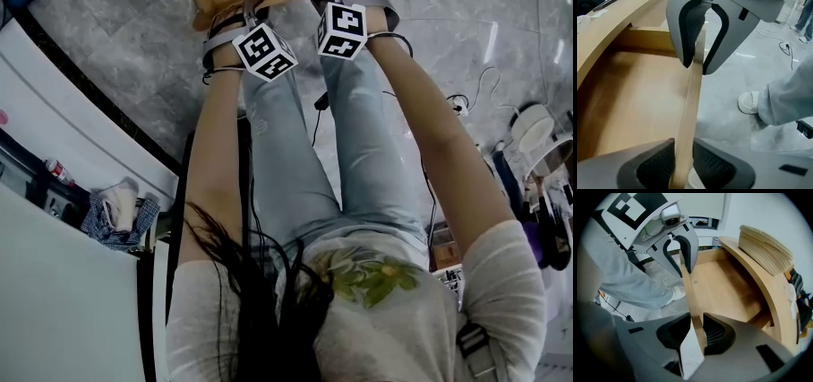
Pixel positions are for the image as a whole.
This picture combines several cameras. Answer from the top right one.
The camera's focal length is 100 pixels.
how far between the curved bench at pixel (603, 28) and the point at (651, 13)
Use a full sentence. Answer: The segment joining the curved bench at pixel (603, 28) and the point at (651, 13) has a length of 16.9 centimeters.
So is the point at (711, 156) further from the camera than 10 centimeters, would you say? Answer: No
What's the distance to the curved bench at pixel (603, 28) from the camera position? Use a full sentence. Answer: The camera depth at the curved bench at pixel (603, 28) is 12.6 centimeters.
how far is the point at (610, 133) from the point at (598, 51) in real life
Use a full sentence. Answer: A string stretched from the point at (598, 51) to the point at (610, 133) would measure 14.0 centimeters.
